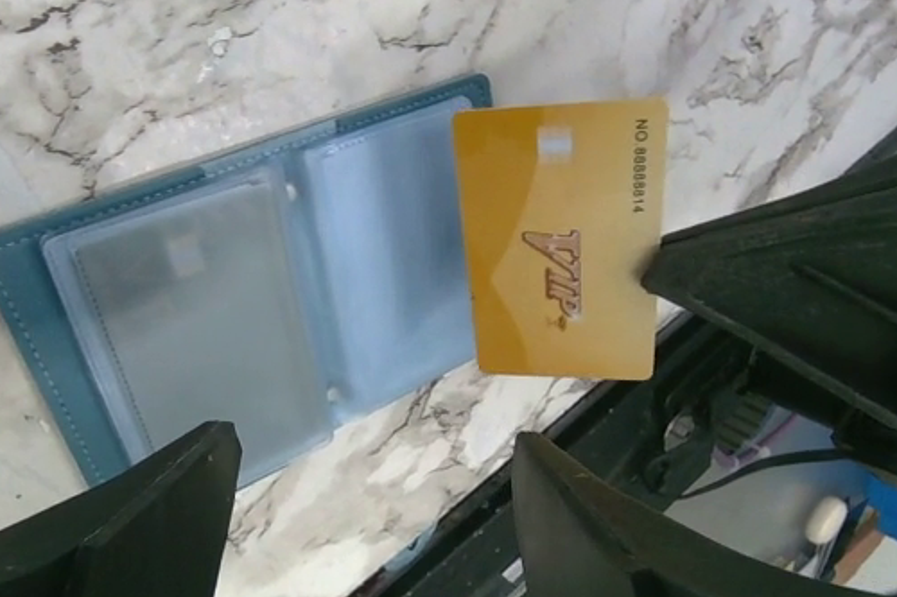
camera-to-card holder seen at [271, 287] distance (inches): 8
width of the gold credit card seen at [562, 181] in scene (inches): 2
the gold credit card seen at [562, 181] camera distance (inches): 7
